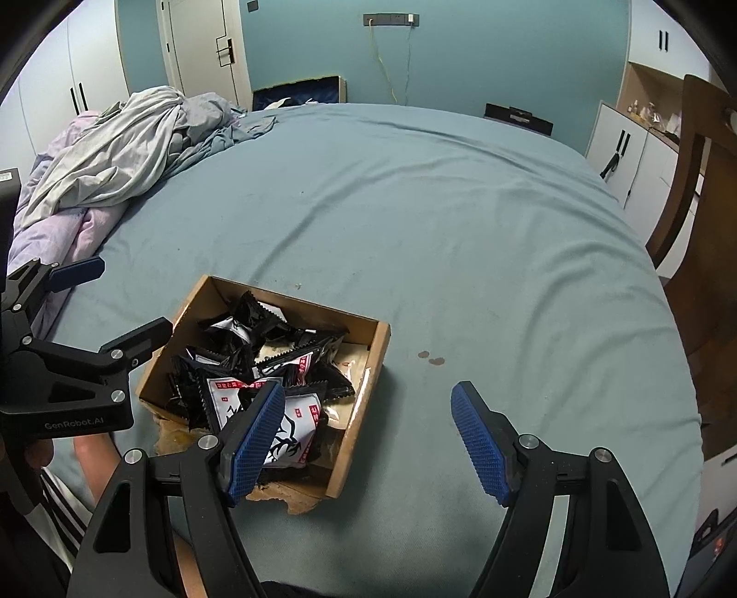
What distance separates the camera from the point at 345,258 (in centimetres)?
29.7

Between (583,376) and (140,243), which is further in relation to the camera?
(140,243)

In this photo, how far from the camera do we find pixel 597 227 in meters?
0.355

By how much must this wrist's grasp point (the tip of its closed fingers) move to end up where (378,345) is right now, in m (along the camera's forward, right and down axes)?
(0.030, 0.004, -0.018)

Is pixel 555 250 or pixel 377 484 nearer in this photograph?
pixel 377 484

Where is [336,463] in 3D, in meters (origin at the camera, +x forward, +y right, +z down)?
(0.122, -0.016, 0.072)

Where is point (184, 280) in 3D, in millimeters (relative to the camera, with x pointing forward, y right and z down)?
(280, -216, -37)

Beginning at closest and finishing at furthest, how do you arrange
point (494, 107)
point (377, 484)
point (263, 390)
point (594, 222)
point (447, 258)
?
point (263, 390) < point (377, 484) < point (447, 258) < point (594, 222) < point (494, 107)

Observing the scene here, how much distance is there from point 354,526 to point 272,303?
0.165m

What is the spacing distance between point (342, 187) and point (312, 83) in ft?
5.356

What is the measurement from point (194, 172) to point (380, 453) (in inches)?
25.24

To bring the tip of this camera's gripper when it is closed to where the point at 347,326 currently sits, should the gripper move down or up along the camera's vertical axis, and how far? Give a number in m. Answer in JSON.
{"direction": "up", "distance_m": 0.027}

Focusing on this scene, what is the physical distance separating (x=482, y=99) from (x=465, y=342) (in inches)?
68.31

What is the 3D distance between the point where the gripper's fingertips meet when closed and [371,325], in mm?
55

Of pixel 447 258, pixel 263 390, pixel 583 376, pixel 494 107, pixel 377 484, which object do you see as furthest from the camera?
pixel 494 107

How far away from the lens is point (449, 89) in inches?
49.86

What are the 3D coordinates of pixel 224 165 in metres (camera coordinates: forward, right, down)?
(0.484, -0.304, -0.306)

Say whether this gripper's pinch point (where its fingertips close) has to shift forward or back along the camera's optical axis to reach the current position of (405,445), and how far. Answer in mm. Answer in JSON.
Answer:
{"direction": "forward", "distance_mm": 57}

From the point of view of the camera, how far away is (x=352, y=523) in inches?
5.97

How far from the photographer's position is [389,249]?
0.306 metres

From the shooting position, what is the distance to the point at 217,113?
0.606m

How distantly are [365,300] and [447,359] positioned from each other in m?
0.092

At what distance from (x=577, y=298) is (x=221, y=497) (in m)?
0.350

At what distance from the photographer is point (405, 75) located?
1275 millimetres

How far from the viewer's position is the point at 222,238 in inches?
12.71

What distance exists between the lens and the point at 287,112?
0.741 metres

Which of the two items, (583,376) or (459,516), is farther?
(583,376)
